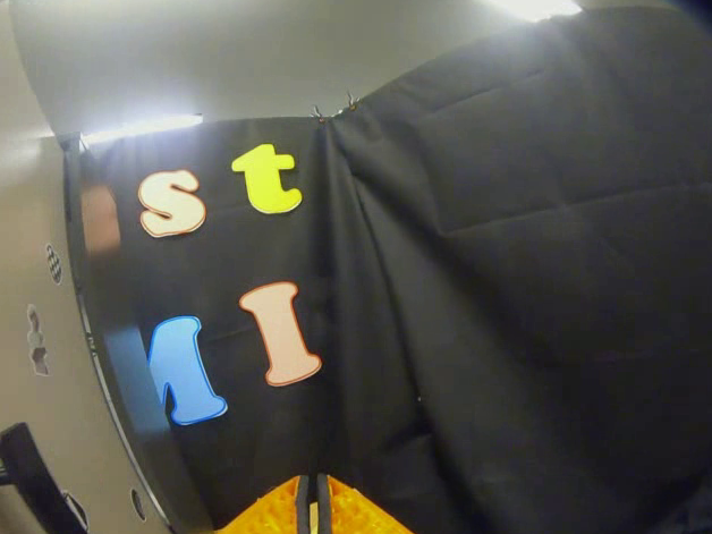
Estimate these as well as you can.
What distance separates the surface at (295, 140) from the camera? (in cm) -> approximately 125.7 cm
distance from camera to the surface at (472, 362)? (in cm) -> approximately 83.0 cm
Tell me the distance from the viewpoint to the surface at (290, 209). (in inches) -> approximately 45.2 in
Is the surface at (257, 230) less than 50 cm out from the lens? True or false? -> false
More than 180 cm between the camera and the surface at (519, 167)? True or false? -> false
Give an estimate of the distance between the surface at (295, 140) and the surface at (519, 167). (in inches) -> approximately 31.9 in
